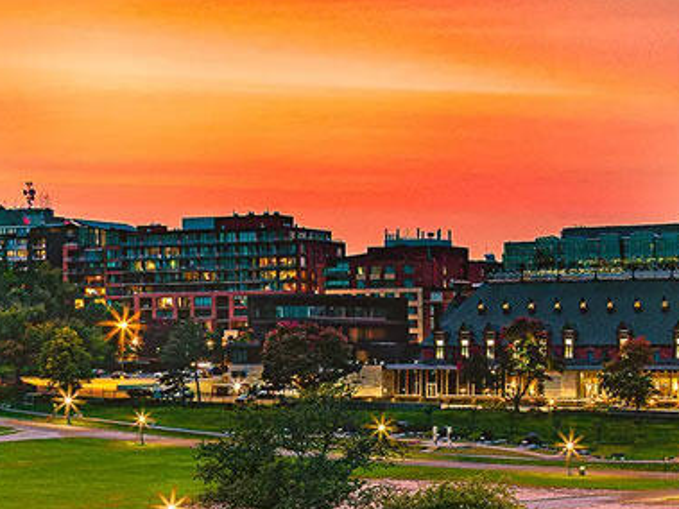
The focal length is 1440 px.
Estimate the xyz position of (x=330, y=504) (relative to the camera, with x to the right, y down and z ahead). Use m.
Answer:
(-0.42, 11.47, 66.13)

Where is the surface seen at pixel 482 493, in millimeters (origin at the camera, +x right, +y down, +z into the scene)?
(5717, 9564, 57767)

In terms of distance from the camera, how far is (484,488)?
59.0 metres

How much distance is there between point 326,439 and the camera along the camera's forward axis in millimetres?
69900

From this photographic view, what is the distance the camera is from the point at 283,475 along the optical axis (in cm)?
6592

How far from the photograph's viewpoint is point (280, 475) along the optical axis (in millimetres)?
66106

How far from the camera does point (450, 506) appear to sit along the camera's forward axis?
56576mm

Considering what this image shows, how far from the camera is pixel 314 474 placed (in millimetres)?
66462

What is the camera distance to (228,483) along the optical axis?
67.9 metres

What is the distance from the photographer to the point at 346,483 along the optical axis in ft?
221

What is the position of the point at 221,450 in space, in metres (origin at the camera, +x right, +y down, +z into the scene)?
(-5.64, 9.37, 68.58)

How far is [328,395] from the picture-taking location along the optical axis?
75.5m
